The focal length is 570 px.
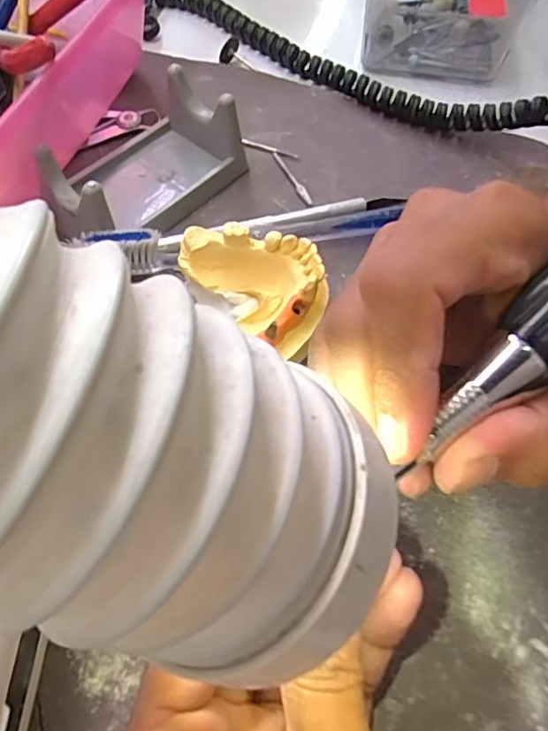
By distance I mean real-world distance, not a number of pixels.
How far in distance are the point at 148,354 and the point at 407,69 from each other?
346mm

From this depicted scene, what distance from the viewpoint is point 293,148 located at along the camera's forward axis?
0.310 meters

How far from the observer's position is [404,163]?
0.312 m

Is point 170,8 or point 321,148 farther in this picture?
point 170,8

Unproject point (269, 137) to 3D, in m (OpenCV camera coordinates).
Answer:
(-0.004, -0.129, 0.314)

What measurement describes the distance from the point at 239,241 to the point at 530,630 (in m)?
0.173

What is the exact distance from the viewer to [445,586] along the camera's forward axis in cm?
20.1

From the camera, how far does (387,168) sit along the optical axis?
0.309 meters

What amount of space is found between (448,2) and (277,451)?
399mm

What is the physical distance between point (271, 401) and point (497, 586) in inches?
5.97

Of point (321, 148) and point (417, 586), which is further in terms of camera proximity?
point (321, 148)

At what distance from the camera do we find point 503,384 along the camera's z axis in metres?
0.149

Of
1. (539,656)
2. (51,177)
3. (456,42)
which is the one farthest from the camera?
(456,42)

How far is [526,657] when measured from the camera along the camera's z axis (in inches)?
7.54

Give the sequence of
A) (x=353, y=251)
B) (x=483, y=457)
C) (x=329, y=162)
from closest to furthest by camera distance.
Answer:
(x=483, y=457), (x=353, y=251), (x=329, y=162)

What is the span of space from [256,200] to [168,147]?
5.8cm

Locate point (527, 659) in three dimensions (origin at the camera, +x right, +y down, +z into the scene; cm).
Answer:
(8.1, 9.4, 19.1)

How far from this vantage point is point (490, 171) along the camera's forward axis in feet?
1.018

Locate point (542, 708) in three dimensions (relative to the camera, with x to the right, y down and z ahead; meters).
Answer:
(0.082, 0.106, 0.184)

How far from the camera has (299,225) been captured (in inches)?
10.78

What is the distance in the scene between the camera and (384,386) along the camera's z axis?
143 millimetres

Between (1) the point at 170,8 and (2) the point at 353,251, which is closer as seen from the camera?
(2) the point at 353,251
